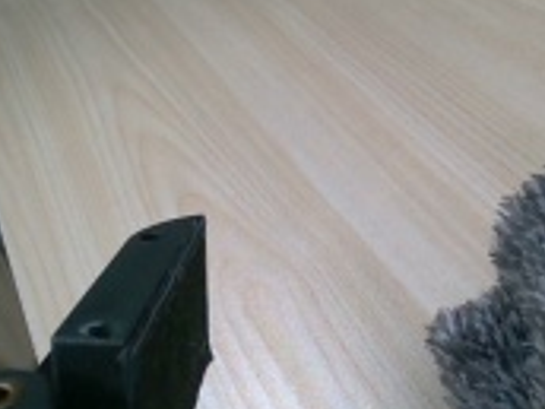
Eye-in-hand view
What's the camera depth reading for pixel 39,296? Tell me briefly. Roughly 24.4cm.
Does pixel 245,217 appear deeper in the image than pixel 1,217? No.
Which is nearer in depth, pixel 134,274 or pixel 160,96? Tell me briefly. Should be pixel 134,274.
